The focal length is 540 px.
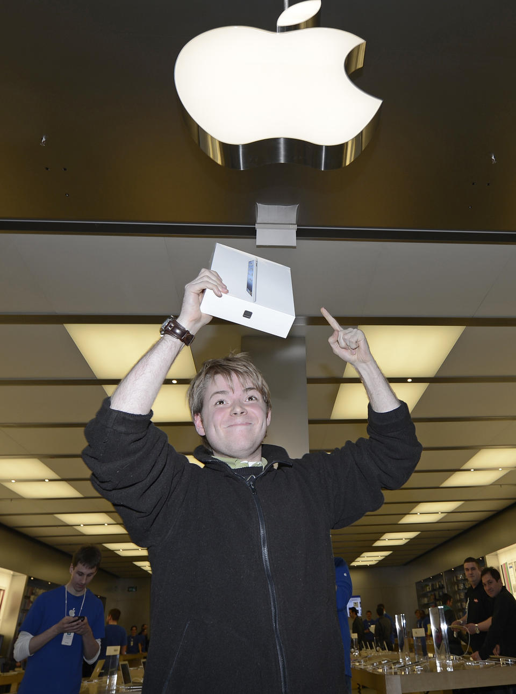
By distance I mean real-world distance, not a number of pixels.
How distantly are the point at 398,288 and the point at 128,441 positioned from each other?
288 cm

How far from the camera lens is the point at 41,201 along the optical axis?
102 inches

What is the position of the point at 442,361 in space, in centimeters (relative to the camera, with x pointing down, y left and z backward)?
(13, -159, -463)

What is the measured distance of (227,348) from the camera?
422cm

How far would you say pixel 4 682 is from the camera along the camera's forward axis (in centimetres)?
609

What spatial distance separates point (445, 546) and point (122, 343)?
476 inches

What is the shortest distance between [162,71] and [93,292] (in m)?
1.85

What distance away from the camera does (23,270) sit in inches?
128

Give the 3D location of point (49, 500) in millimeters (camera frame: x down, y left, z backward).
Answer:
(2487, 3370, -8656)

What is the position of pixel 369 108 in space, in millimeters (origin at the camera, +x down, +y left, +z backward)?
(-683, -319, -1530)

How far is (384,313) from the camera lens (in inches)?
153

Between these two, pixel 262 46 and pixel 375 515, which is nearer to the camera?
pixel 262 46

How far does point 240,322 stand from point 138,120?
4.20ft

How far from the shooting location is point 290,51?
1348 millimetres

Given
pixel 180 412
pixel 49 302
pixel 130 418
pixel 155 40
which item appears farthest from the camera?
pixel 180 412

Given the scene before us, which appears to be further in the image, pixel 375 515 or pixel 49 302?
pixel 375 515

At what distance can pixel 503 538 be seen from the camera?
409 inches

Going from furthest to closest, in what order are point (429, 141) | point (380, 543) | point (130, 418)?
1. point (380, 543)
2. point (429, 141)
3. point (130, 418)

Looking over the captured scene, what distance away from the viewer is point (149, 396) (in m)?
1.07

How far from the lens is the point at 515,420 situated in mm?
6008

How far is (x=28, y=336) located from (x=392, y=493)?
6.61m

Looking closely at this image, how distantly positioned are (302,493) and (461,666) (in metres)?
3.04

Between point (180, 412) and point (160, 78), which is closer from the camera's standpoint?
point (160, 78)
